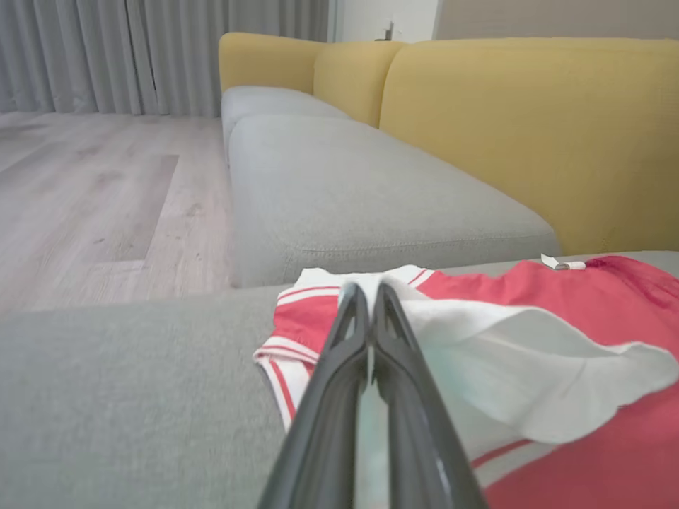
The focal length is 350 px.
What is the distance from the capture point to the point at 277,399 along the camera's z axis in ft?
0.661

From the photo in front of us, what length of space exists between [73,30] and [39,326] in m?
3.445

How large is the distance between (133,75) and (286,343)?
346.3 centimetres

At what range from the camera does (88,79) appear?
2850 mm

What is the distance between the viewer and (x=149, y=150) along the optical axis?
207.1cm

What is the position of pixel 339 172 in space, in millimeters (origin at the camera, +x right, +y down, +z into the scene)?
(2, -159, 679)

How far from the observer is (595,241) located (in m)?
0.602

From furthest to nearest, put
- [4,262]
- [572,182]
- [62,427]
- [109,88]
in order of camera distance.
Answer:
1. [109,88]
2. [4,262]
3. [572,182]
4. [62,427]

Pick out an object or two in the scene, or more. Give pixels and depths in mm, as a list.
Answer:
- wooden floor [46,198]: 1376 mm

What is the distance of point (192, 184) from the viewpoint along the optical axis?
1.612 m

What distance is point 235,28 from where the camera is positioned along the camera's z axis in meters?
2.967

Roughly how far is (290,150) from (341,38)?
2498 mm

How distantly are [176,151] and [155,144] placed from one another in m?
0.206

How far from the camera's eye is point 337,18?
287.9cm

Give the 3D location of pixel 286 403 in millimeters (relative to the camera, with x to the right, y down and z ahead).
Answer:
(-31, 86, 198)

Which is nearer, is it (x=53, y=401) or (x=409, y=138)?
(x=53, y=401)

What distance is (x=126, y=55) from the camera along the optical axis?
2837 millimetres

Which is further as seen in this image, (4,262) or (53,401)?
(4,262)
